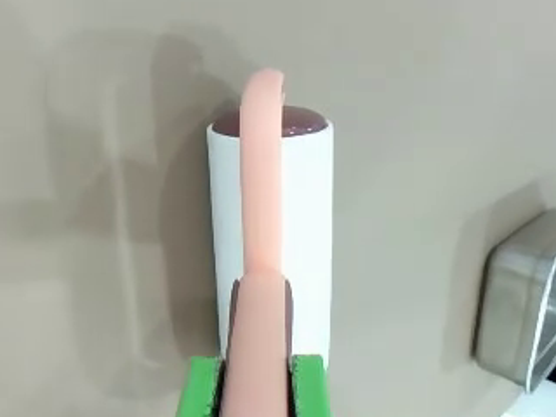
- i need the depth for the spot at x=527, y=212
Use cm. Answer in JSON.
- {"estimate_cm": 53.5}
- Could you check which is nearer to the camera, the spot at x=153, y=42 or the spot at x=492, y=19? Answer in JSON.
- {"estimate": "spot at x=153, y=42"}
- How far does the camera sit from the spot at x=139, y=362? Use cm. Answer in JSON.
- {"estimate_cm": 23.5}
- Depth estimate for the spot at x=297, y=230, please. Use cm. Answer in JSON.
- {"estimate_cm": 20.6}
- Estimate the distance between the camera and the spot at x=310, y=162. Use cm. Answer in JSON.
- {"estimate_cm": 20.3}
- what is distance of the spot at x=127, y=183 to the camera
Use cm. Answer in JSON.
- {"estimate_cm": 21.3}
